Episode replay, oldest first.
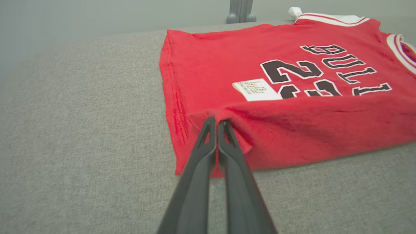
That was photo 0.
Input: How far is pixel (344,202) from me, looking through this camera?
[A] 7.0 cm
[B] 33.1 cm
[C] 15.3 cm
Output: C
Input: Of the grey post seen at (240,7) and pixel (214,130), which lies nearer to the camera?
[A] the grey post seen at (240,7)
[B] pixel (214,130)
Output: B
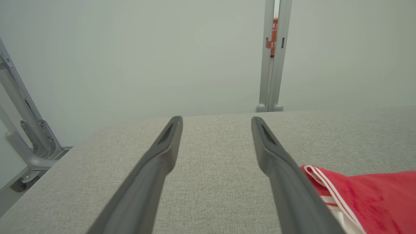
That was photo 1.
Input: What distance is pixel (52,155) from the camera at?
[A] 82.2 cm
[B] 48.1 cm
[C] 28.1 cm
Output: A
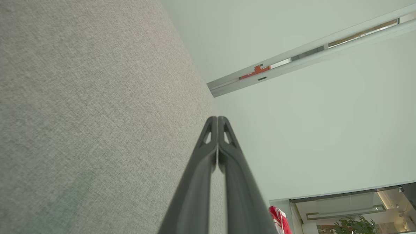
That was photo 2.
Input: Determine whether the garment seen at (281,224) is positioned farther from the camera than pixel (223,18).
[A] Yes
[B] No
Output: B
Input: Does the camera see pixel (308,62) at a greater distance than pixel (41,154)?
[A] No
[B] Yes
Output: B
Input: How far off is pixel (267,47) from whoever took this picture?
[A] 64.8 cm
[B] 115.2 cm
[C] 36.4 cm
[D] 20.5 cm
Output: A
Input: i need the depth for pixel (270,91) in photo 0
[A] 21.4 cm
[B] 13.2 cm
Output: A
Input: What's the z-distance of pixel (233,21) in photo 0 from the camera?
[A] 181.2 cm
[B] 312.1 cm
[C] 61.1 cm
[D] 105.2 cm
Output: C
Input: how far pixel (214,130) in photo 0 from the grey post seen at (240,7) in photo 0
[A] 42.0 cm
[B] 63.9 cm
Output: B
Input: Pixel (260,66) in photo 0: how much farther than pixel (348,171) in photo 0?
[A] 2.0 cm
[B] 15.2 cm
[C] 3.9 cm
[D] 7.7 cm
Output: D
